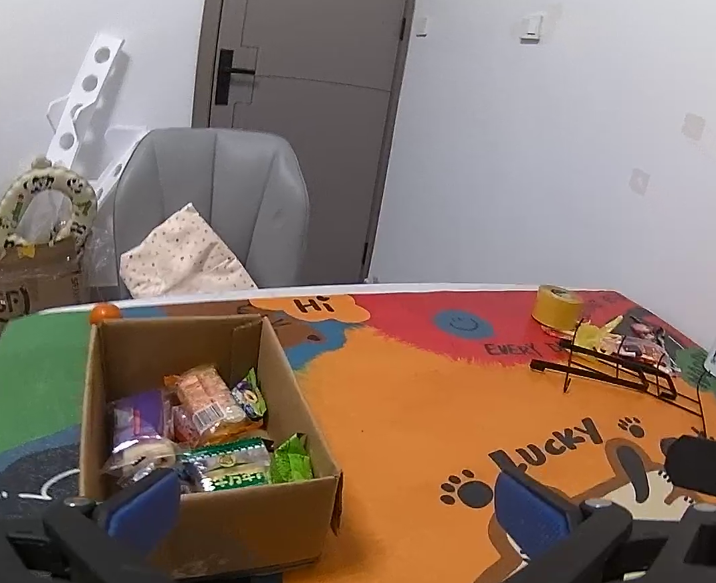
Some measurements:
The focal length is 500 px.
Camera-wise, the tabletop at (411, 430) or the spot at (285, 171), which is closer?
Answer:
the tabletop at (411, 430)
Camera-wise, the spot at (318, 28) or the spot at (570, 106), which is closer?
Answer:
the spot at (570, 106)
Camera-wise, the spot at (414, 55) or the spot at (406, 286), which is closer?
Answer:
the spot at (406, 286)
Camera-wise, the spot at (551, 198) or the spot at (475, 468), which is closer?
Answer:
the spot at (475, 468)
I'd like to know the distance between the tabletop at (411, 430) and the spot at (285, 171).
Answer:
840 mm
